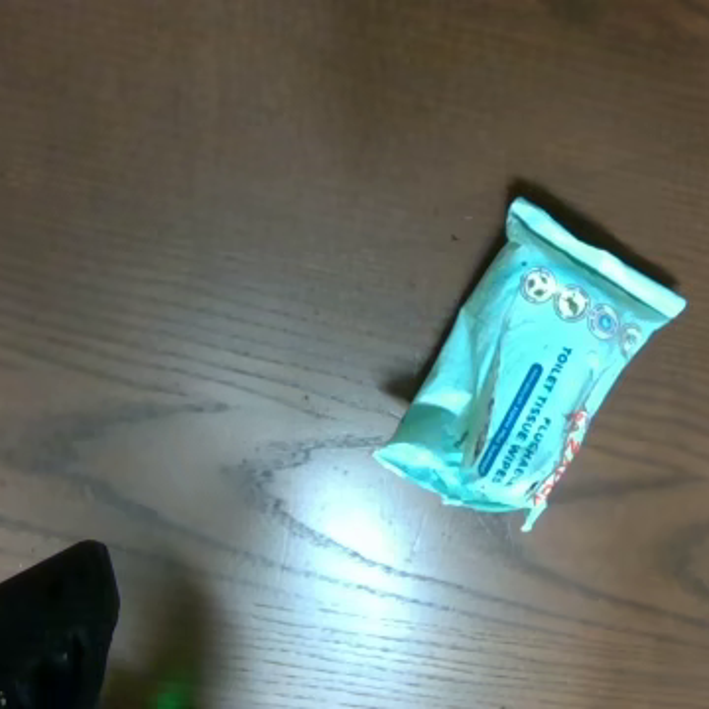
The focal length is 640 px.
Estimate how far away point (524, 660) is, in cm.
32.6
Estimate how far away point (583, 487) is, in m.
0.303
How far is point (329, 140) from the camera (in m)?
0.256
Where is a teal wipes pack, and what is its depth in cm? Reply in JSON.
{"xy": [564, 312], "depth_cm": 24.5}
